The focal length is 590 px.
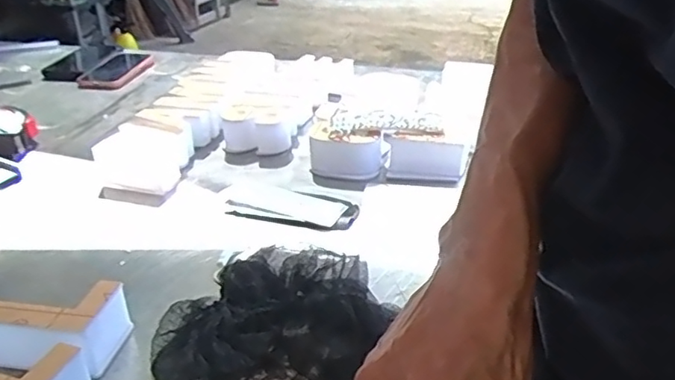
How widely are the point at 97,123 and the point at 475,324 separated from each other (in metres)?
0.719

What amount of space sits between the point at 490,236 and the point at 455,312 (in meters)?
0.045

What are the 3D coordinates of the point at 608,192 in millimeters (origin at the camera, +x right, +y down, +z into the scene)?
(122, 1, 262)

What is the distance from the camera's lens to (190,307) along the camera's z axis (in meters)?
0.462

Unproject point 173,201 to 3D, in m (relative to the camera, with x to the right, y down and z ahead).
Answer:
(-0.180, 0.013, 0.648)

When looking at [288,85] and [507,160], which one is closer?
[507,160]

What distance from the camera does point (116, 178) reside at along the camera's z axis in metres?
0.670

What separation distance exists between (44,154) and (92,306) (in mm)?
384

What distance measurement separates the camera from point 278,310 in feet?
1.421

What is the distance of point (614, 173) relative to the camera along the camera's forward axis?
0.849ft

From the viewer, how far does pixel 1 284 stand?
515 millimetres

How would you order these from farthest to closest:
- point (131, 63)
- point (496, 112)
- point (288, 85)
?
point (131, 63), point (288, 85), point (496, 112)

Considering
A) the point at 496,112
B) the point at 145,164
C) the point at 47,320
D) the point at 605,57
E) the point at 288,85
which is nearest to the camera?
the point at 605,57

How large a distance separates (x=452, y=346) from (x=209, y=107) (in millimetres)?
577

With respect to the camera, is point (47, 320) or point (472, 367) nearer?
point (472, 367)

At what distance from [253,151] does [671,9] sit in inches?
23.13

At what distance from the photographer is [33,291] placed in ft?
1.694

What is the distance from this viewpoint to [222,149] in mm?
754

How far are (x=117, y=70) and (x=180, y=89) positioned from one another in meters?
0.271

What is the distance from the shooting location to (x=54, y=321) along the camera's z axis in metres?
0.409

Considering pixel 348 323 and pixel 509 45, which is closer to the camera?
pixel 509 45

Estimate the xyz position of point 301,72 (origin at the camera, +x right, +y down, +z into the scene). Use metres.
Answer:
(-0.055, -0.178, 0.899)

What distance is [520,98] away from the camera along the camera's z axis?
1.112ft
